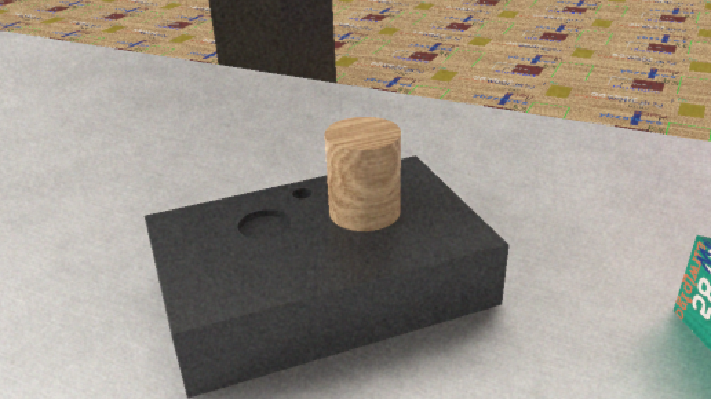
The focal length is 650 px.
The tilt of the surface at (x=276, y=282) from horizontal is 0 degrees.
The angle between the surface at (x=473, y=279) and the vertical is 0 degrees.
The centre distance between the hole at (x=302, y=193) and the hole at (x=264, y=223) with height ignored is 3.0 cm.
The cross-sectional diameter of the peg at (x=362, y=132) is 3.3 cm.
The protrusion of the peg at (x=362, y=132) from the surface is 4.0 cm.
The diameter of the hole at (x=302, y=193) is 1.0 cm.
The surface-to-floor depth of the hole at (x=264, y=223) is 0.4 cm.
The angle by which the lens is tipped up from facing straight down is 59 degrees.
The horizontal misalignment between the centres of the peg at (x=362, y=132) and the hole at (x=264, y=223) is 4.6 cm.
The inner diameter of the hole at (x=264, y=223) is 2.4 cm.
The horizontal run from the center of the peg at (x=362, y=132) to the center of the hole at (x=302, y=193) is 3.5 cm.
